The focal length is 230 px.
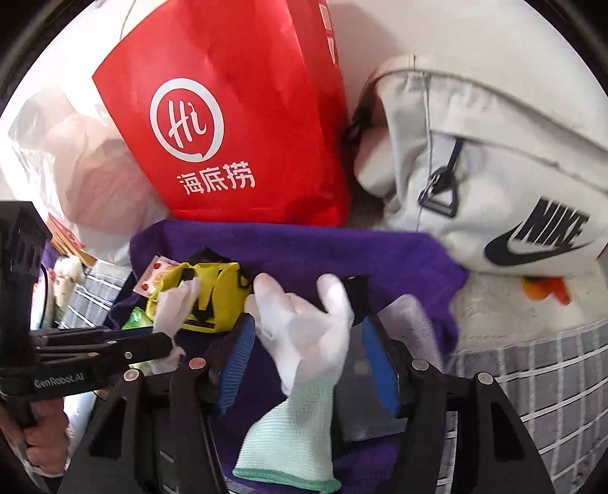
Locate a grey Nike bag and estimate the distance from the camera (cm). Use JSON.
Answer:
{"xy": [494, 152], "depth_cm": 11.1}

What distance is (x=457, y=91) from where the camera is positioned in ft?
0.337

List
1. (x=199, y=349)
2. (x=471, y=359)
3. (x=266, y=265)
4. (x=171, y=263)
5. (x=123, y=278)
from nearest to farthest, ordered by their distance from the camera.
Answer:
1. (x=471, y=359)
2. (x=199, y=349)
3. (x=266, y=265)
4. (x=171, y=263)
5. (x=123, y=278)

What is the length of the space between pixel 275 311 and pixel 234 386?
0.261 ft

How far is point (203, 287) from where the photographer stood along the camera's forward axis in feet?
0.625

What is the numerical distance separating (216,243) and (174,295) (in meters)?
0.091

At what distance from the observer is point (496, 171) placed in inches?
4.62

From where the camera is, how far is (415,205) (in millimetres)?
172

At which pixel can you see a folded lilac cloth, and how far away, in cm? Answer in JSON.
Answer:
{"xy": [410, 315], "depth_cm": 13.7}

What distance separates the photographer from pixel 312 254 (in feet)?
0.717

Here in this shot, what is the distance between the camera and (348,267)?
20.9 cm

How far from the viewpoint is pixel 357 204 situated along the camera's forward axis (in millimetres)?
267

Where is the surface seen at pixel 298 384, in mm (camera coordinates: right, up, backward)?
(-5, -64, -106)

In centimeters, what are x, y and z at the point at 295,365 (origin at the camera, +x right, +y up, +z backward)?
(-0.8, -6.0, -12.3)

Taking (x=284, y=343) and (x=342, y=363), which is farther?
(x=284, y=343)

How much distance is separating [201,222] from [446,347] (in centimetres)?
27.3

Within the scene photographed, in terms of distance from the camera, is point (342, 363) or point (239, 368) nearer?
point (239, 368)

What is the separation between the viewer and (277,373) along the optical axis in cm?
16.4

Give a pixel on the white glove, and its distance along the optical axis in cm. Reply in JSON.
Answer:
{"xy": [304, 322], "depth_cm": 14.0}

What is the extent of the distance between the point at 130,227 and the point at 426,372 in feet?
1.154
